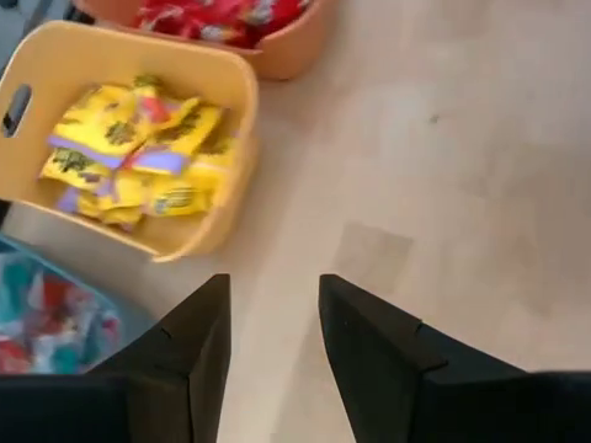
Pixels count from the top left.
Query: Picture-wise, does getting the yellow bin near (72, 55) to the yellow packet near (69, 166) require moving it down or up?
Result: Down
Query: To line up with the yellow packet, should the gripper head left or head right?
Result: Left
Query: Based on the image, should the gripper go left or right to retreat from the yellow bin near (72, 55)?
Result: Right
